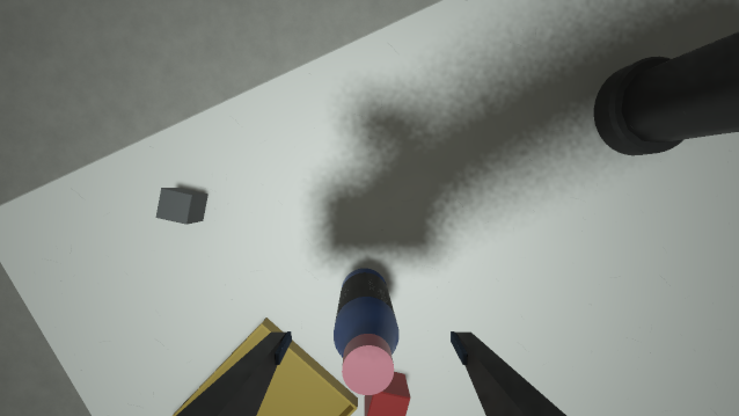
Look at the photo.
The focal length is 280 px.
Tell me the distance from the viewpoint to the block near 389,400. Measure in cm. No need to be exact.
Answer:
26 centimetres
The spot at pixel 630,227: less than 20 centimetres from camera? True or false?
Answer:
False
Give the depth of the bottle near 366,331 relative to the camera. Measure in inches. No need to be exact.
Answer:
7 inches
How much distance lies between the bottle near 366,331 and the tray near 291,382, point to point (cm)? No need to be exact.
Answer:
17 centimetres
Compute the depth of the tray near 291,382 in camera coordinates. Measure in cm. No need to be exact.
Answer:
29 centimetres
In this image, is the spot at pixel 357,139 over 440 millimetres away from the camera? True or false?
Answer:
False
